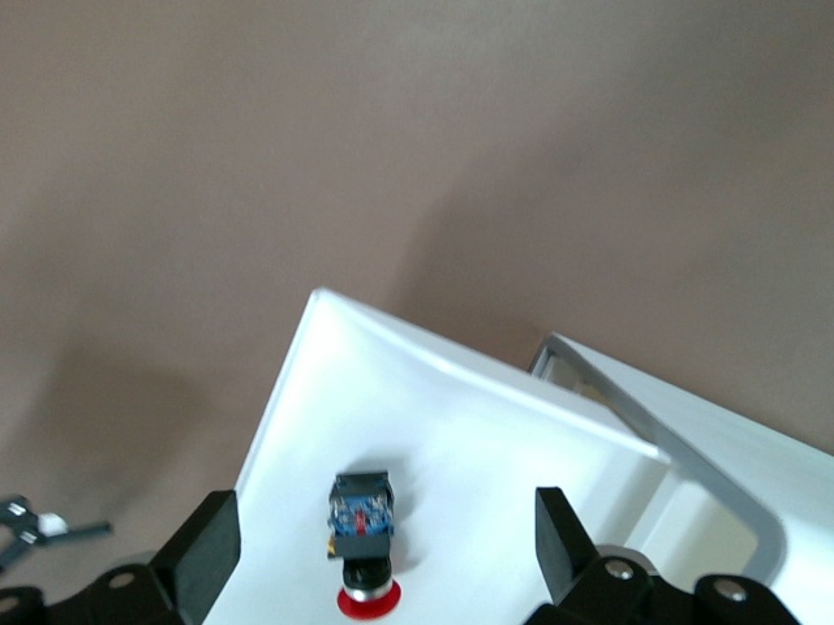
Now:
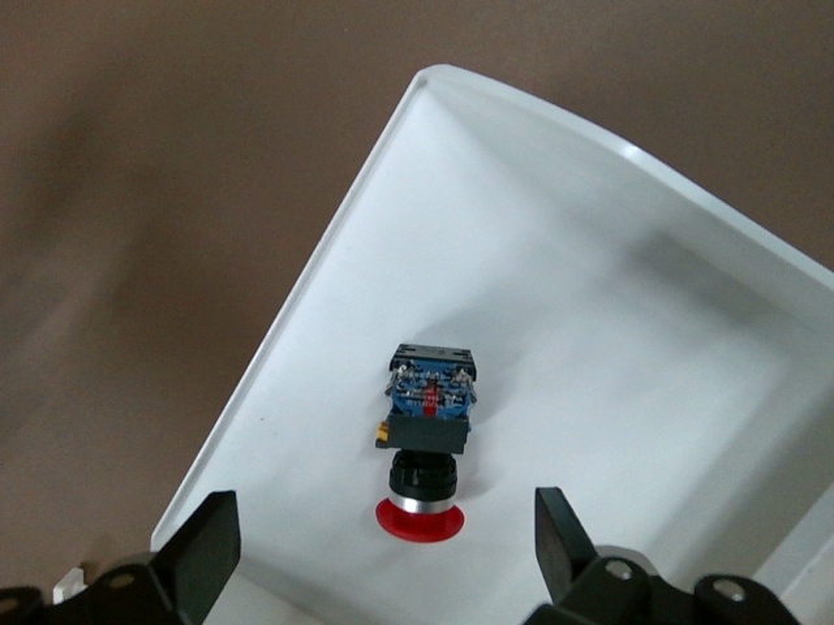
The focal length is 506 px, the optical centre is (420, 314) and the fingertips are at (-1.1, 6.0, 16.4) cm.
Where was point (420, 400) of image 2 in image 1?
[352, 523]
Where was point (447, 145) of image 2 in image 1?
[344, 335]
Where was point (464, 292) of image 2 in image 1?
[374, 432]
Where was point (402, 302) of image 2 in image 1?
[330, 447]
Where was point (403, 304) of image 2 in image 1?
[331, 448]
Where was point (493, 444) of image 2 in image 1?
[416, 532]
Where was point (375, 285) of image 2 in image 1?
[309, 439]
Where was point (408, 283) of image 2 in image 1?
[332, 433]
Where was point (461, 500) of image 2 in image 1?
[400, 574]
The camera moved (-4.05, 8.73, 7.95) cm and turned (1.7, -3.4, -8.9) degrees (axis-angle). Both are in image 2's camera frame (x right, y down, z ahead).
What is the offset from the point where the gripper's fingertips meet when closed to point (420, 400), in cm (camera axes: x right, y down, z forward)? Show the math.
Match in image 1: (352, 523)
Lens distortion: small
Corrected for the turn = (352, 523) rotated by (-1.7, 3.4, 8.9) degrees = (349, 528)
Shift in y = 528 - 400 = 128 px
Pixels from centre = 528 - 314 = 214 px
Depth = (focal length * move down - pixels from centre * move ahead) / shift = (506 * 8.73 - 214 * 7.95) / 128 = (4417.38 - 1701.3) / 128 = 2716.08 / 128 = 21.2 cm
Right of the camera = (x - centre x) * depth / focal length = (420 - 420) * 21.2 / 506 = 0.0 cm
Down from the camera = (y - centre y) * depth / focal length = (400 - 314) * 21.2 / 506 = 3.6 cm
Offset = (right, down, depth) - fingertips = (0.0, 3.6, 21.2) - (-1.1, 6.0, 16.4) = (1.1, -2.4, 4.8) cm
Would closing now pinch that exact spot? no
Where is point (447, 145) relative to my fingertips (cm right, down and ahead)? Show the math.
Match in image 1: (344, 335)
Lens distortion: small
Corrected for the turn = (344, 335) rotated by (-1.7, 3.4, 8.9) degrees = (371, 340)
Shift in y = 340 - 145 = 195 px
Pixels from centre = 340 - 314 = 26 px
Depth = (focal length * move down - pixels from centre * move ahead) / shift = (506 * 8.73 - 26 * 7.95) / 195 = (4417.38 - 206.7) / 195 = 4210.68 / 195 = 21.6 cm
Right of the camera = (x - centre x) * depth / focal length = (447 - 420) * 21.6 / 506 = 1.2 cm
Down from the camera = (y - centre y) * depth / focal length = (145 - 314) * 21.6 / 506 = -7.2 cm
Offset = (right, down, depth) - fingertips = (1.2, -7.2, 21.6) - (-1.1, 6.0, 16.4) = (2.3, -13.2, 5.2) cm
Would closing now pinch that exact spot? no
